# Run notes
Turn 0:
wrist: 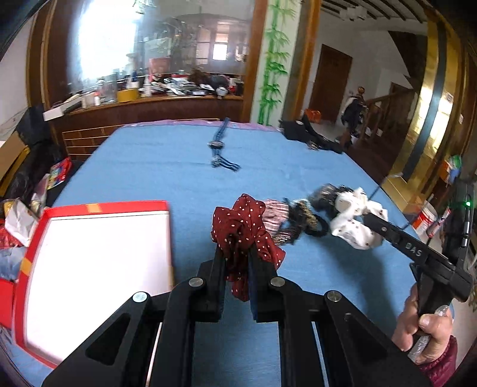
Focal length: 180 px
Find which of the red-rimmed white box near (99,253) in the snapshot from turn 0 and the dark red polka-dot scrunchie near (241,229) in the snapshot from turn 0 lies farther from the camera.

As for the red-rimmed white box near (99,253) in the snapshot from turn 0 and the dark red polka-dot scrunchie near (241,229) in the snapshot from turn 0, the farther away is the red-rimmed white box.

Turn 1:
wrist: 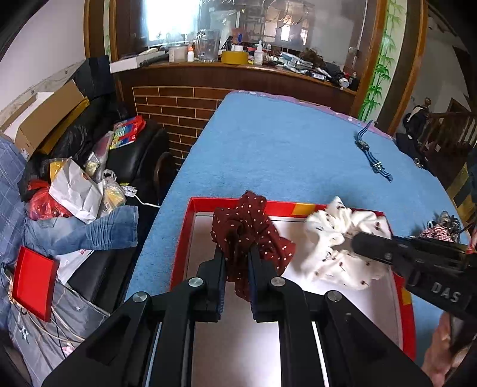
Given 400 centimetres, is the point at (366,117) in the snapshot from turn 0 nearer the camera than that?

yes

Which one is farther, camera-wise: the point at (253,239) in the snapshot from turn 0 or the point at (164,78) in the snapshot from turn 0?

Out of the point at (253,239) in the snapshot from turn 0 and the point at (164,78) in the snapshot from turn 0, the one further from the camera is the point at (164,78) in the snapshot from turn 0.

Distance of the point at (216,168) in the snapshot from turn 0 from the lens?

Measured from the camera, the point at (216,168) in the snapshot from turn 0 is 41.7 centimetres away.

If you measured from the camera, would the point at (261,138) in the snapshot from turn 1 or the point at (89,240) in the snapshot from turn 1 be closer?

Weighing the point at (261,138) in the snapshot from turn 1 against the point at (89,240) in the snapshot from turn 1 for camera distance, the nearer is the point at (261,138) in the snapshot from turn 1.

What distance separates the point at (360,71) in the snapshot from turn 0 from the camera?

The camera depth at the point at (360,71) in the snapshot from turn 0 is 308.8 centimetres.

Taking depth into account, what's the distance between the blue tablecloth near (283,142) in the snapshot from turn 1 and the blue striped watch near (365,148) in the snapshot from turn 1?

In the real scene, the blue tablecloth near (283,142) in the snapshot from turn 1 and the blue striped watch near (365,148) in the snapshot from turn 1 are separated by 24.6 centimetres, point to point.

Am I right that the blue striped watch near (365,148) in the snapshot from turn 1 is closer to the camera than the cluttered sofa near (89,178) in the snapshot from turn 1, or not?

yes

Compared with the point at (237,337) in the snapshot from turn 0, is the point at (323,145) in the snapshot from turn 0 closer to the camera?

no

